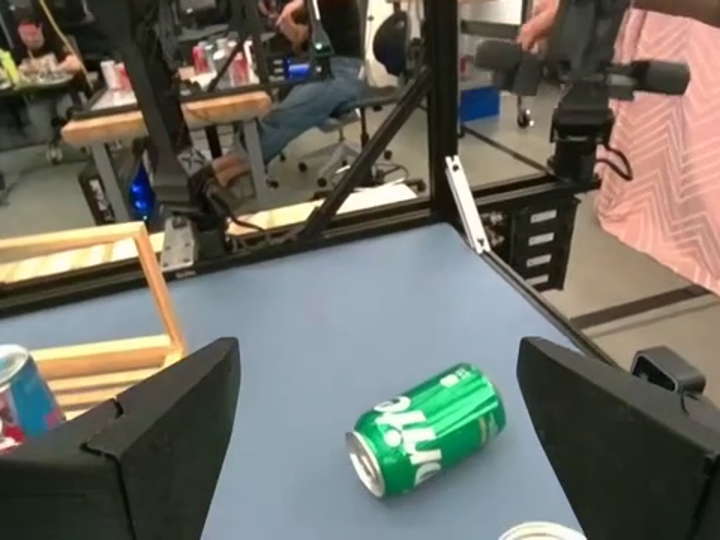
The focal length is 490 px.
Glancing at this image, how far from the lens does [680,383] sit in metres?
0.396

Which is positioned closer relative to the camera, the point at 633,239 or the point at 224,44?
the point at 224,44

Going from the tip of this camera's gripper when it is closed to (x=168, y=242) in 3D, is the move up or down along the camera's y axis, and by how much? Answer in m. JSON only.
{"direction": "up", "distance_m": 0.061}

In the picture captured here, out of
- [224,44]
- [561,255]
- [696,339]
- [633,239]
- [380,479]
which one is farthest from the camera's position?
[633,239]

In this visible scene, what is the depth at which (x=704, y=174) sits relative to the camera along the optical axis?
172.5cm

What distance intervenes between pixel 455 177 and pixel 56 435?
671 millimetres

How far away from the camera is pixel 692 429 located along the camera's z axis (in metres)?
0.066

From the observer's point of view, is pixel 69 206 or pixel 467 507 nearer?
pixel 467 507

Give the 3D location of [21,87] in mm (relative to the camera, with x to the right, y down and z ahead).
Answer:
(-2148, -1158, 2941)

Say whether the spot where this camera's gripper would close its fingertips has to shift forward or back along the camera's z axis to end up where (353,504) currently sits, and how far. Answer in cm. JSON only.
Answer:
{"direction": "forward", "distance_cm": 27.1}

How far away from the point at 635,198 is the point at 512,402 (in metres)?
1.882

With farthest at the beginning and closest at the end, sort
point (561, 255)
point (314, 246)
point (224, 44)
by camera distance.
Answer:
point (224, 44)
point (561, 255)
point (314, 246)

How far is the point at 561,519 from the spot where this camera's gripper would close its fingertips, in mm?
332

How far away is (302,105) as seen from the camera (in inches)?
59.07

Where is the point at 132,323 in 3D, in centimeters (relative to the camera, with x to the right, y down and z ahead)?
(-29.3, 6.8, 60.6)

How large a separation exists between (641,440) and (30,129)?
413.8 centimetres

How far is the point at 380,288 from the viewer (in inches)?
24.70

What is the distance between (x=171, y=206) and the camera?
0.650 m

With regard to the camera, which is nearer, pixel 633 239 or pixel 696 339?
pixel 696 339

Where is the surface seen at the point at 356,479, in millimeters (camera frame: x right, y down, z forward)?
(-4, 173, 399)

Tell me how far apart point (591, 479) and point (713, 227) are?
207.3cm

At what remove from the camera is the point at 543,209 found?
780 mm

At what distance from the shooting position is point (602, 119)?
0.685 meters

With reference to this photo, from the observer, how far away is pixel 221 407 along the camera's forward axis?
0.092m

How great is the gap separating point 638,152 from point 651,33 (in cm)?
42.2

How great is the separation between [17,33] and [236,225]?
131.82 inches

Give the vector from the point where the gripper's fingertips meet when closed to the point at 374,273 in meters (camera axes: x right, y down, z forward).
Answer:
(0.014, -0.015, 0.549)
